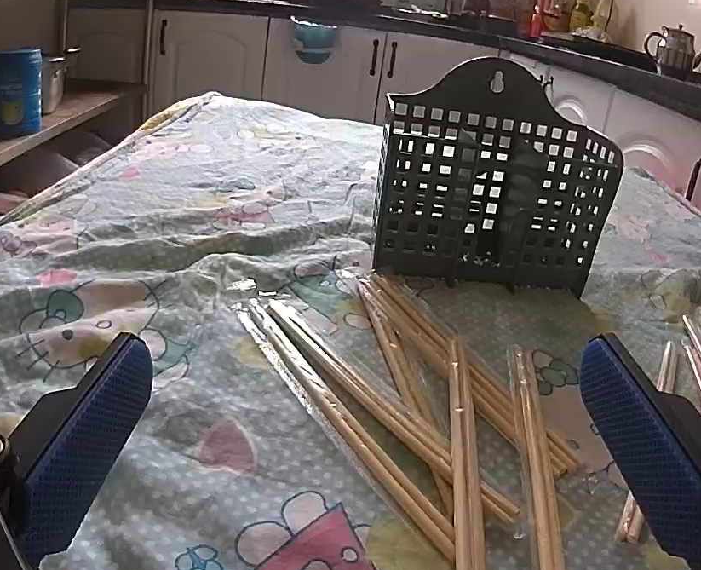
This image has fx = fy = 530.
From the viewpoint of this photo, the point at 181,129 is 632mm away.
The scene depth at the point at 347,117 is 1795mm.
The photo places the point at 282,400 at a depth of 257mm.
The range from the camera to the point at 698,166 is 685mm.
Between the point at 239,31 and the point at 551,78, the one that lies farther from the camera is the point at 239,31.
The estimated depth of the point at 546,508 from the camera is 200mm.
